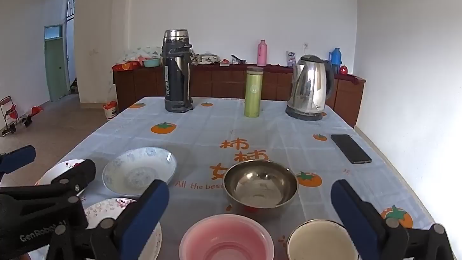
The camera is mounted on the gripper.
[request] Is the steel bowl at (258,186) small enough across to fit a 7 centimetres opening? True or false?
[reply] false
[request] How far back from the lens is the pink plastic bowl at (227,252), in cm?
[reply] 24.2
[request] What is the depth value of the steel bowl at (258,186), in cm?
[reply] 34.1
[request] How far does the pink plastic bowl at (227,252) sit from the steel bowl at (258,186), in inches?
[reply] 5.3
